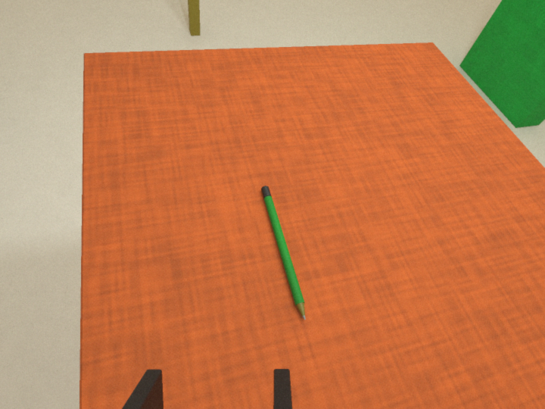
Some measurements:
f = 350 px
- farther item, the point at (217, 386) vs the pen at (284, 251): The pen at (284, 251).
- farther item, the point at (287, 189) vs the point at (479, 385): The point at (287, 189).
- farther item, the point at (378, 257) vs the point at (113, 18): The point at (113, 18).
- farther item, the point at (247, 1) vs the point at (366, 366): The point at (247, 1).
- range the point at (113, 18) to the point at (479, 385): 1873 mm.
